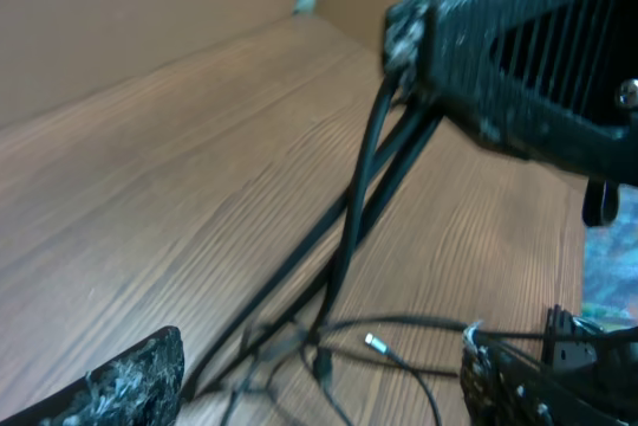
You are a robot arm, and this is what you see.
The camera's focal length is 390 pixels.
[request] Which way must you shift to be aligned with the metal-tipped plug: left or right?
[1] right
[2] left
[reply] [1] right
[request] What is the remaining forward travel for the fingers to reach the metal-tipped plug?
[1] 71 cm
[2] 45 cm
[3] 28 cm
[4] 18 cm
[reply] [3] 28 cm
